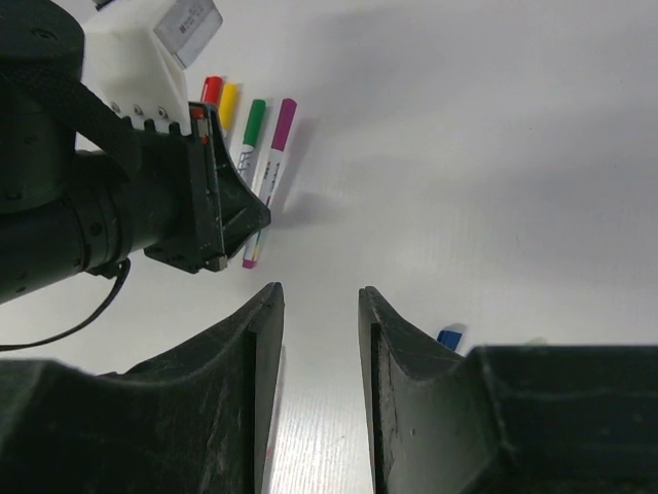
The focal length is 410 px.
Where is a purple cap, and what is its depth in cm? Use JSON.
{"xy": [289, 105], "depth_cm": 33.5}
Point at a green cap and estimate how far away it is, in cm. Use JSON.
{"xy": [254, 122], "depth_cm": 34.8}
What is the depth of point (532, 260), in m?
0.280
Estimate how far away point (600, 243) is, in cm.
27.0
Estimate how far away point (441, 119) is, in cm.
31.1
